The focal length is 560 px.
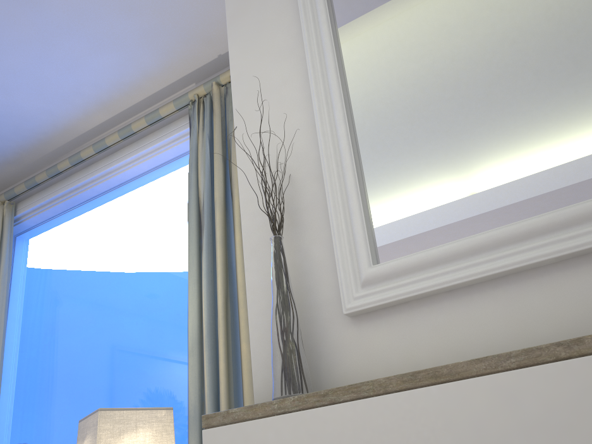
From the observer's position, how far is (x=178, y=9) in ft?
6.31

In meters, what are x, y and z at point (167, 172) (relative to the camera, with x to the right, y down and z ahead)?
(-0.52, -0.20, 2.30)

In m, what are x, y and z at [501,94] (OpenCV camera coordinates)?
(0.40, -0.25, 1.10)

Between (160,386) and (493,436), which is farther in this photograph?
(160,386)

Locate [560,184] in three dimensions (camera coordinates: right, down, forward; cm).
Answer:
(46, -7, 98)

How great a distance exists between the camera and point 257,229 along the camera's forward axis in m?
1.33

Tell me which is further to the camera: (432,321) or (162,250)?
(162,250)

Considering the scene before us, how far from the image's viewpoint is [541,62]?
3.54 ft

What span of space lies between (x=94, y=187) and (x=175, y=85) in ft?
1.96

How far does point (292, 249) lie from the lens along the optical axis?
1.25m

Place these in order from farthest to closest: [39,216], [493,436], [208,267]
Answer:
[39,216] > [208,267] > [493,436]

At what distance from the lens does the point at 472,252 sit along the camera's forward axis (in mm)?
1004

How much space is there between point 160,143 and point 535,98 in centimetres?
155

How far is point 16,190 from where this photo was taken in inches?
101

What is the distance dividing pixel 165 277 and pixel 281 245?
103 centimetres

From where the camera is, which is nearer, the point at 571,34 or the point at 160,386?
the point at 571,34

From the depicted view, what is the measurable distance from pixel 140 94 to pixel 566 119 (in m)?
1.71

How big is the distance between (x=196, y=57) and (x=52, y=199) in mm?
979

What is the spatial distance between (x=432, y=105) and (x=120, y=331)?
1.51 meters

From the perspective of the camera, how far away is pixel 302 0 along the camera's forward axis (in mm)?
1462

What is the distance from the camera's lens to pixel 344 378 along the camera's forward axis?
108 centimetres

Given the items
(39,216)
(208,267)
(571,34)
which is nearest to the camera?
(571,34)

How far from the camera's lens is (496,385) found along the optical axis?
84 cm
